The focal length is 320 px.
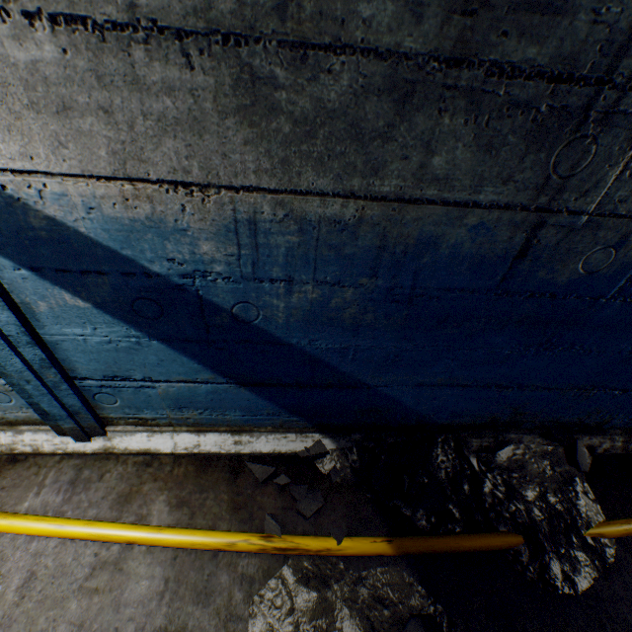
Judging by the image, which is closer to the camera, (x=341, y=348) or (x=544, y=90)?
(x=544, y=90)

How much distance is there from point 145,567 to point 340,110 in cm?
206

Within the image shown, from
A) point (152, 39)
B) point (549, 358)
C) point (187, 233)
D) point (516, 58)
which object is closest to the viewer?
point (152, 39)

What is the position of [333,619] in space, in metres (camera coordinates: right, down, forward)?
(0.07, 1.32, 1.37)

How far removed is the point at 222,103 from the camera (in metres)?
0.78

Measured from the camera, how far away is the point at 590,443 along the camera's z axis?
82.6 inches

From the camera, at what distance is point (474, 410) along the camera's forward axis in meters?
1.86

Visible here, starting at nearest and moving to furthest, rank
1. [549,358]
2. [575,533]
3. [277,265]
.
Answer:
[277,265] < [549,358] < [575,533]

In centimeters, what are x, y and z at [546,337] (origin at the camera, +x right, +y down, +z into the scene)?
(105, 10, 143)

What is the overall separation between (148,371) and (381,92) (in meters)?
1.44

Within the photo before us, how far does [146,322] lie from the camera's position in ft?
4.19

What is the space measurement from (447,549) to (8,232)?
7.52ft

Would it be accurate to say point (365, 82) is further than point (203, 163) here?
No

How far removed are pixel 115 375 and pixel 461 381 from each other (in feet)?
5.66

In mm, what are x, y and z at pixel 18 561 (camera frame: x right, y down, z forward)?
(-1400, 1154, 1486)

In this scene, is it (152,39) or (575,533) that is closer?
(152,39)

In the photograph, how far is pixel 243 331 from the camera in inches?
52.5

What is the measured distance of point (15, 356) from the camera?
4.26 feet

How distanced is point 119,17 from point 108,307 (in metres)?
0.90

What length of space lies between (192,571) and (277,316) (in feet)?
4.33

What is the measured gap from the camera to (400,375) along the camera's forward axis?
159cm

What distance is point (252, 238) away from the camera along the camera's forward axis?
104 centimetres

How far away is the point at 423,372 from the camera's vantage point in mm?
1582
